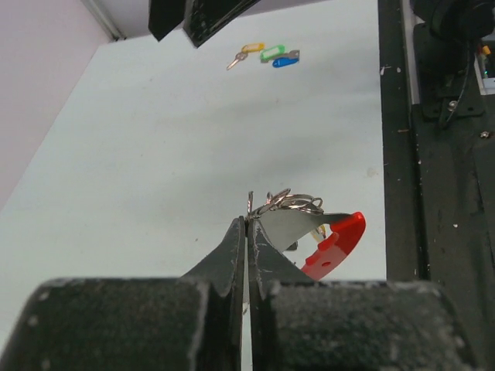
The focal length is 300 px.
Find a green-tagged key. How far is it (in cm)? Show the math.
Pixel: (268, 53)
Edge pixels: (260, 58), (283, 46)
Size in pixels = sqrt((283 - 260)^2 + (58 - 46)^2) = 26 px
Physical size: about 5.0 cm
Distance from the camera = focal length * physical size / size in pixels = 300 * 5.0 / 26 = 57.7 cm
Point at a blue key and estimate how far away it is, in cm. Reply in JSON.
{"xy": [281, 62], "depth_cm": 55.9}
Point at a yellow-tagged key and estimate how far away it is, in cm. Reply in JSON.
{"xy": [250, 48], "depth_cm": 60.8}
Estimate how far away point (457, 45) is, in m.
0.385
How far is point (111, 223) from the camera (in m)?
0.494
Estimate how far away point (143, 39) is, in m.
0.758
